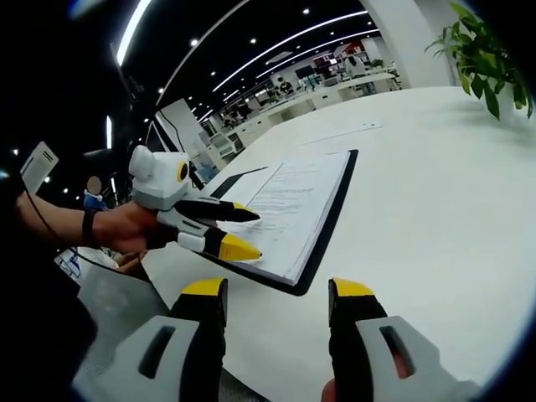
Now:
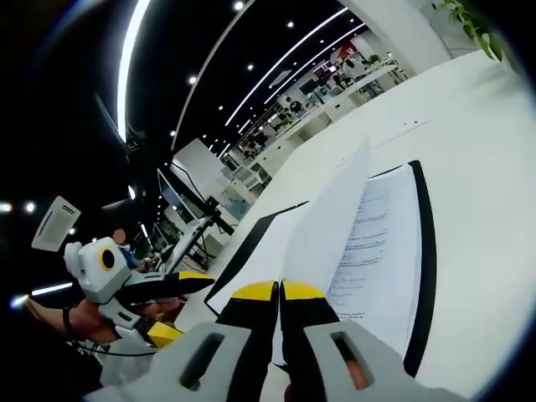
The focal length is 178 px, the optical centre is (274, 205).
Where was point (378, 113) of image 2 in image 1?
[351, 112]
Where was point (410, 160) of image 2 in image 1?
[352, 149]
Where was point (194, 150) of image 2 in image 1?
[178, 110]
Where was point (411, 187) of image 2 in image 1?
[342, 167]
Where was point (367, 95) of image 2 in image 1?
[360, 93]
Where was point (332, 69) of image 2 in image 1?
[333, 61]
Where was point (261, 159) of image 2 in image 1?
[240, 130]
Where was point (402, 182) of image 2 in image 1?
[337, 163]
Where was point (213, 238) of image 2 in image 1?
hidden
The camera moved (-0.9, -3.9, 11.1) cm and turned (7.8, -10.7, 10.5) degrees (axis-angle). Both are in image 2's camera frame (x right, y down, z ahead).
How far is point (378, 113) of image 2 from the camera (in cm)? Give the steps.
Same point in image 1: (351, 112)
Lens distortion: too large to triangulate
Estimated depth ≈ 49.6 cm
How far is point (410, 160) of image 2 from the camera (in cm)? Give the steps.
Same point in image 1: (352, 149)
Lens distortion: too large to triangulate
Estimated depth ≈ 22.9 cm
